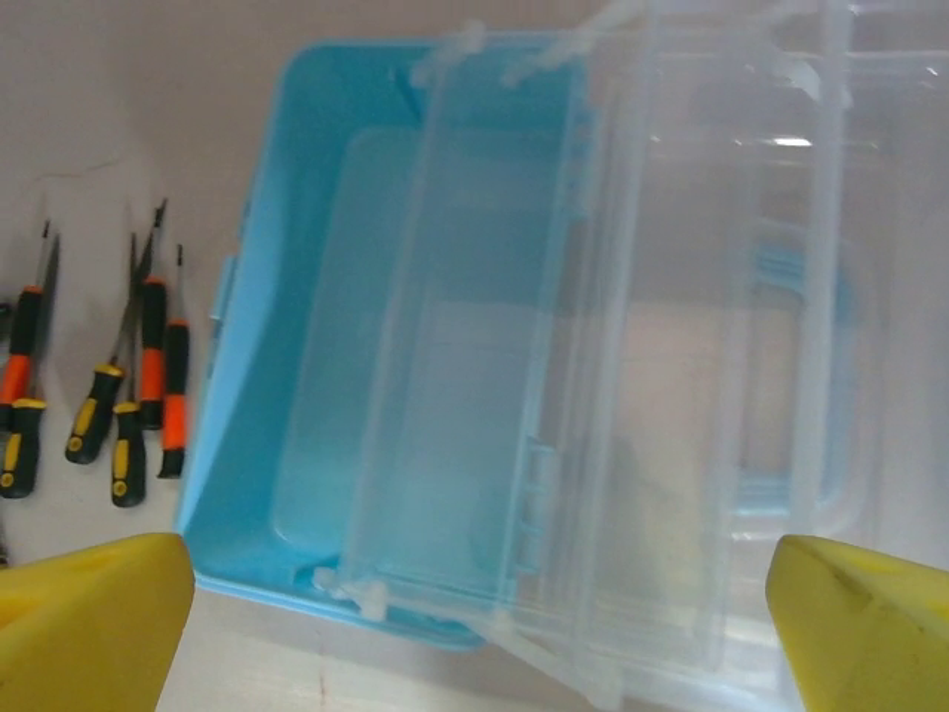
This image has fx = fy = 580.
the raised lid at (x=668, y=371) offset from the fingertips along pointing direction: 191 millimetres
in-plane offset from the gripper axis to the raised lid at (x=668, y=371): right 96 millimetres; down 67 millimetres
